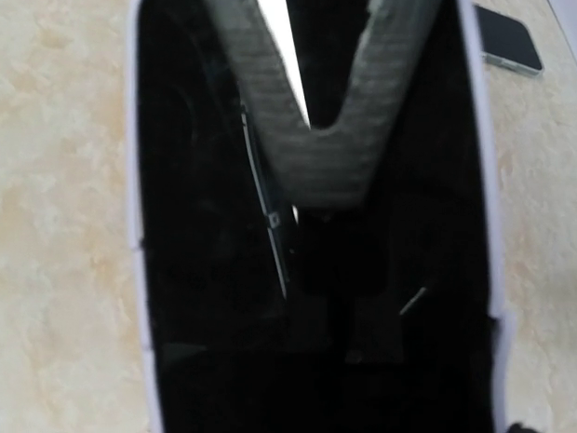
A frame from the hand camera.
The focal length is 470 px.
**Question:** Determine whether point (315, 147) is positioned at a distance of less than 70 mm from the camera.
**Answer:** No

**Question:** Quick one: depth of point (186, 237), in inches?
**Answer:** 3.7 in

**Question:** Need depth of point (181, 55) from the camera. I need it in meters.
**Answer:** 0.095 m

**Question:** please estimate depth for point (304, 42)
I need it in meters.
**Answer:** 0.091 m

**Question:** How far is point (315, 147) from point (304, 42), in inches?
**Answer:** 0.9 in

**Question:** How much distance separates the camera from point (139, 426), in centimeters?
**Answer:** 21.5 cm

